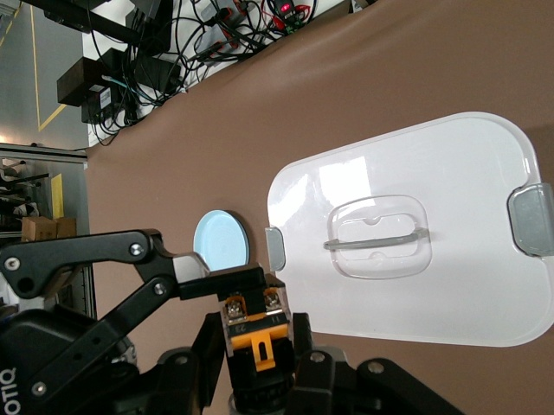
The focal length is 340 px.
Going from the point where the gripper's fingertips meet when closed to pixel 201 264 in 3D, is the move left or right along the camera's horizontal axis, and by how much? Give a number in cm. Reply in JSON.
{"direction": "left", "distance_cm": 2.6}

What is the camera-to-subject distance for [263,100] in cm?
71.2

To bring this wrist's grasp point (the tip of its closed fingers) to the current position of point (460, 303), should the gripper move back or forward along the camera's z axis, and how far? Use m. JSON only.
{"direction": "forward", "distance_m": 0.175}

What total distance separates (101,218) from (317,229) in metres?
1.03

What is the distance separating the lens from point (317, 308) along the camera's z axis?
1.459 ft

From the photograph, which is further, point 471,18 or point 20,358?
point 471,18

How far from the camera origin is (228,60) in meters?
0.78

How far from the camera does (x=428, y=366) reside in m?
0.51

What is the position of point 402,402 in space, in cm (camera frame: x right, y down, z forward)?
(3.4, 5.4, 9.2)

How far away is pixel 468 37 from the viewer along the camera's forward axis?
46.9 centimetres

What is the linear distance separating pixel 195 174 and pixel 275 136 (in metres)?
0.28

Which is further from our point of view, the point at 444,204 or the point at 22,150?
the point at 22,150

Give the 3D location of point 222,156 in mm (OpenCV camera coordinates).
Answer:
(-135, -125, 796)

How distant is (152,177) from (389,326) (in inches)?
32.08

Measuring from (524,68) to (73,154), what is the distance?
53.00 inches

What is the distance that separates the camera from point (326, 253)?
0.43 m

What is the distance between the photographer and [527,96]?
42.8 cm

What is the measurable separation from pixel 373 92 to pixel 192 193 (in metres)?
0.51

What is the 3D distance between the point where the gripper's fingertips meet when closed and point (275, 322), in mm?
36

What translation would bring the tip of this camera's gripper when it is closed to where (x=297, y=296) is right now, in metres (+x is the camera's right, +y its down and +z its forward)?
(0.036, 0.061, 0.300)

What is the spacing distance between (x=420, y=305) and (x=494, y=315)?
6.9cm

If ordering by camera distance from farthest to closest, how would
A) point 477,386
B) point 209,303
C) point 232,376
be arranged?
point 209,303, point 477,386, point 232,376

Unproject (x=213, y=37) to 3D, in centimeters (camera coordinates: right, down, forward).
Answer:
(-15.8, -41.3, 80.2)

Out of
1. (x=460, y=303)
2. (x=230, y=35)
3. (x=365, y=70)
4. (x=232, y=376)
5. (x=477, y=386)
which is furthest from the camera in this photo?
(x=230, y=35)

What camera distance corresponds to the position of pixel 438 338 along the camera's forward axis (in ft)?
1.16

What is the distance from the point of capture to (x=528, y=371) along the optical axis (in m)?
0.43
